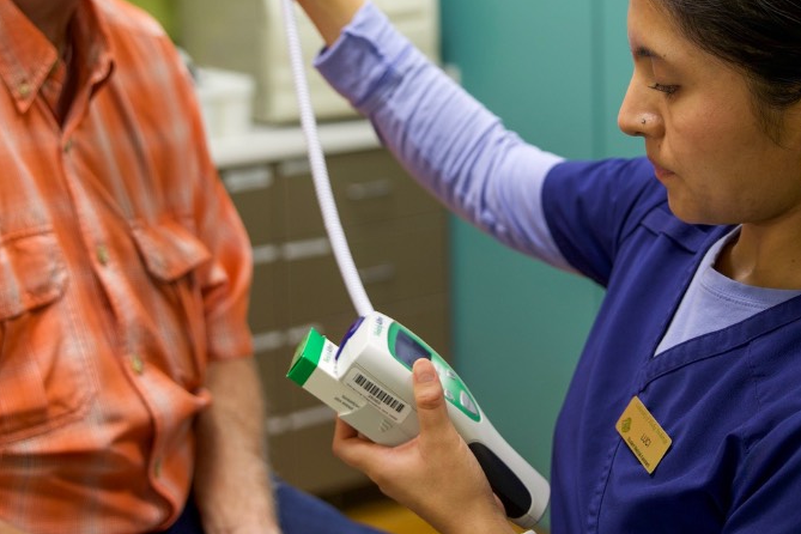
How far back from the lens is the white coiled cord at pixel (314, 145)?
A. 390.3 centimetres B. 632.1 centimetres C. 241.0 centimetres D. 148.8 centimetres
D
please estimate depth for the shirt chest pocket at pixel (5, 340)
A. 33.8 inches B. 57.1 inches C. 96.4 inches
B
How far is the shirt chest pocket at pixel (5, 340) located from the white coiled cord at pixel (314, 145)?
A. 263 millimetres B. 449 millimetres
A
